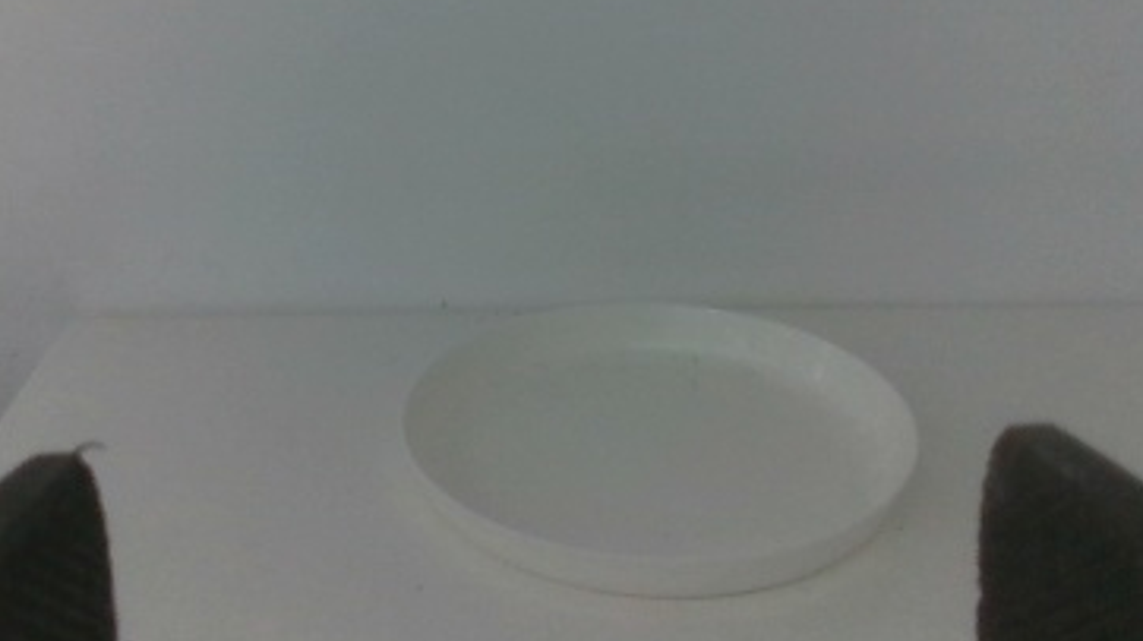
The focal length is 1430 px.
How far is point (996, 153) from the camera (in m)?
0.63
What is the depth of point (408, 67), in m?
0.62
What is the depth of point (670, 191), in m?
0.64
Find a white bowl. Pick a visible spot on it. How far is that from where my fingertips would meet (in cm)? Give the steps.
Where the fingertips would meet: pixel (545, 550), depth: about 11.9 cm
White bowl: pixel (664, 449), depth: about 53.4 cm
Ahead = object depth - fingertip depth = 53.4 - 11.9 = 41.5 cm
Right of the fingertips: about 5.8 cm
Down from the fingertips: about 7.1 cm
Total distance = sqrt(ahead^2 + right^2 + down^2) = sqrt(41.5^2 + 5.8^2 + 7.1^2) = 42.5 cm
